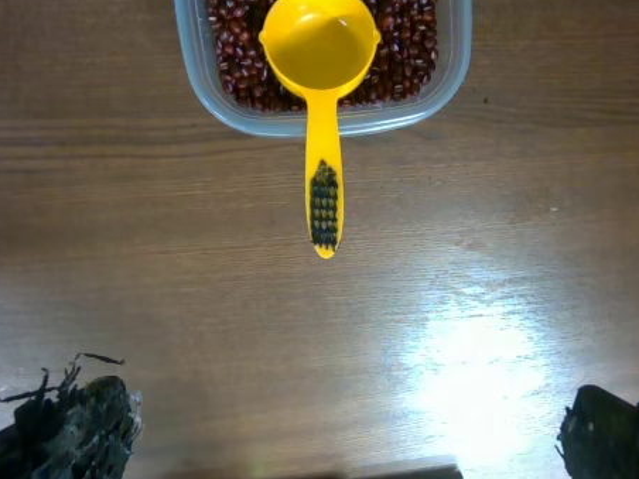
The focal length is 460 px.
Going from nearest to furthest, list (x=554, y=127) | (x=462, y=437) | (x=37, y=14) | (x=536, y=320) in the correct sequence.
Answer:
(x=37, y=14)
(x=554, y=127)
(x=536, y=320)
(x=462, y=437)

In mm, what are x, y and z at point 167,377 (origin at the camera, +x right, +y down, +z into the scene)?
(-126, 115, 393)

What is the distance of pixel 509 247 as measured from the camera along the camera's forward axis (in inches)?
14.43

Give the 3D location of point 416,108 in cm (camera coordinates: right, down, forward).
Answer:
(5.7, -7.7, 26.5)

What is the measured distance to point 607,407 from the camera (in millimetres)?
79

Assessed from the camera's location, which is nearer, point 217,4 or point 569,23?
point 217,4

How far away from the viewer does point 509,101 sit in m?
0.333

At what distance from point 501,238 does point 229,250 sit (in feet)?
0.713

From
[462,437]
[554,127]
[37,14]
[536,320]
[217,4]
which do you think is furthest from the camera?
[462,437]

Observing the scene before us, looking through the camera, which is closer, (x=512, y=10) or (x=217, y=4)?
(x=217, y=4)

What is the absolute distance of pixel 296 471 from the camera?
425 mm

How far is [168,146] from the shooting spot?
33.8 centimetres

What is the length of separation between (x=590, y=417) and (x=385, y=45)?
254 millimetres

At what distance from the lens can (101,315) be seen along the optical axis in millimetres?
375

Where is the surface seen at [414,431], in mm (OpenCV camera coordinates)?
(88, 177, 416)

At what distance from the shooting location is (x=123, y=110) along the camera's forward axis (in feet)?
1.084

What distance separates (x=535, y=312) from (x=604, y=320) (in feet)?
0.219

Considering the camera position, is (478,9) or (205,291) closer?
(478,9)

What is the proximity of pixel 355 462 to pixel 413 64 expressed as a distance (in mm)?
349

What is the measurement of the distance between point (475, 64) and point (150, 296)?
0.997 feet

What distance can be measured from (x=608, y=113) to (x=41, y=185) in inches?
16.84

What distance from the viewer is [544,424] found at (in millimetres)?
420

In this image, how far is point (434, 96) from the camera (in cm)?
26.5
